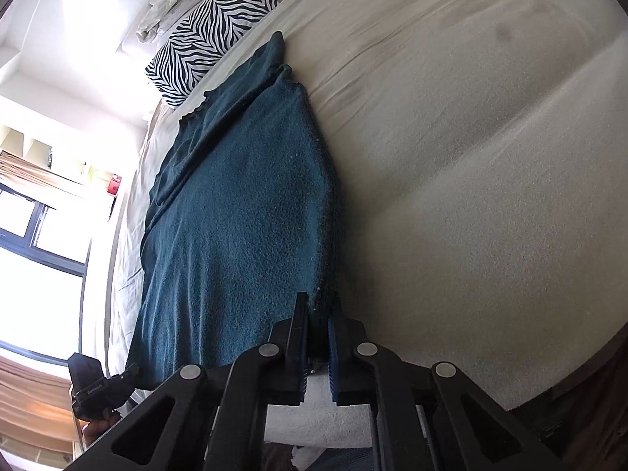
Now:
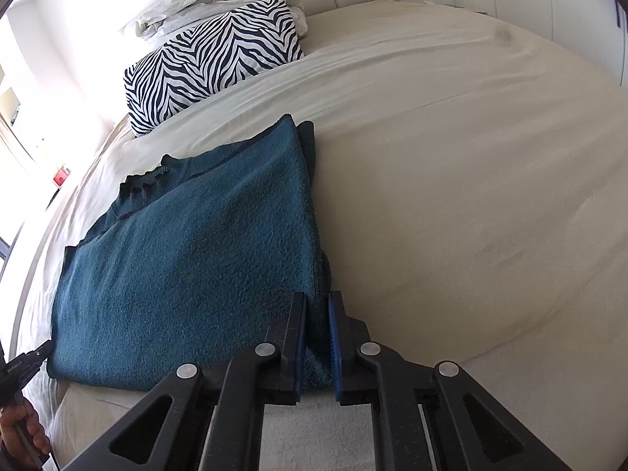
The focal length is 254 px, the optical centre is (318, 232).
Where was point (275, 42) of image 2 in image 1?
[254, 2]
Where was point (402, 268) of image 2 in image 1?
[322, 54]
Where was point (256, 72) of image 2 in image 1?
[249, 26]
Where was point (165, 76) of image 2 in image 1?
[181, 57]
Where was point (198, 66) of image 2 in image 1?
[204, 40]
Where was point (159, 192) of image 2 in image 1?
[208, 107]
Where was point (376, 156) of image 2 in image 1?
[314, 28]
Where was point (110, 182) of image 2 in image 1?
[167, 138]
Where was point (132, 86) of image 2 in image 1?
[157, 75]
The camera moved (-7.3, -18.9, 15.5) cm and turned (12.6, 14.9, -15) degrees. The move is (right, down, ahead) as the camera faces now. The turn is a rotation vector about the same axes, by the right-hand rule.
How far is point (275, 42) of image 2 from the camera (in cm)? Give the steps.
Same point in image 1: (254, 2)
Lens distortion: too large to triangulate
Depth by eye: about 52.9 cm
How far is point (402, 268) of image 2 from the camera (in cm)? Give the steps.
Same point in image 1: (322, 54)
Lens distortion: too large to triangulate
Depth by eye: about 15.7 cm
